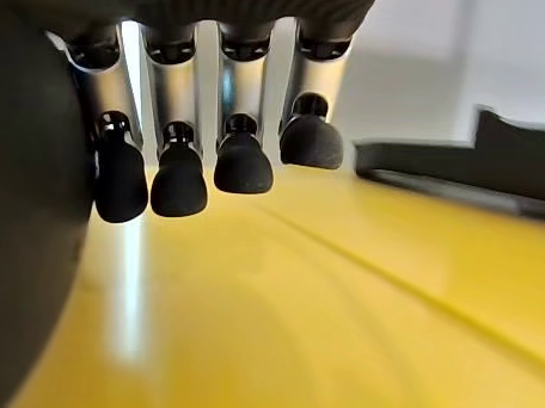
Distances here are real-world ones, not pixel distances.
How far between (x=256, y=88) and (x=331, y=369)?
0.098 m

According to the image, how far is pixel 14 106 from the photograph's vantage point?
0.213 ft

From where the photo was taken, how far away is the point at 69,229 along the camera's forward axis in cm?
9.1

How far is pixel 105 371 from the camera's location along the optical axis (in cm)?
13.3

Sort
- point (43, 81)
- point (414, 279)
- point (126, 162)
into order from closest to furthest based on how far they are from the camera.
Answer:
point (43, 81), point (126, 162), point (414, 279)

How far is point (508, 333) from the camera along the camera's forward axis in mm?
167

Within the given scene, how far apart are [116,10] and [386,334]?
0.151m

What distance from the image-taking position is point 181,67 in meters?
0.106

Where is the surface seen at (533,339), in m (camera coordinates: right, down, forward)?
(0.098, 0.052, 0.160)

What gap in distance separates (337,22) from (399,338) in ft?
0.415

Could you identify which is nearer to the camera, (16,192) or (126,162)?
(16,192)

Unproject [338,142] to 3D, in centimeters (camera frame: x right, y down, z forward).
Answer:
(2.1, -2.0, 12.3)

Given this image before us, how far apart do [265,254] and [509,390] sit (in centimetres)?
11.4

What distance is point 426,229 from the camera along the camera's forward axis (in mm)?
281

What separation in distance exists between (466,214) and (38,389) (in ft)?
0.988

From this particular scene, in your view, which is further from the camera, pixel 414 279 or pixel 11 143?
pixel 414 279

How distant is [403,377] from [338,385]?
0.090ft

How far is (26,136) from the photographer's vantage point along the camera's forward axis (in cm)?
7.2

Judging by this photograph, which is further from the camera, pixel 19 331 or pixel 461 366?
pixel 461 366

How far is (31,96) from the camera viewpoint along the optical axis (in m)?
0.067

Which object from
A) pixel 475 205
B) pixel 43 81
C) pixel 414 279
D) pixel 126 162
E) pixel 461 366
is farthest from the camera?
pixel 475 205

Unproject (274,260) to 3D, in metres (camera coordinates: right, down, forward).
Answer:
(0.001, 0.030, 0.203)

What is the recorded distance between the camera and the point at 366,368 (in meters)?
0.139
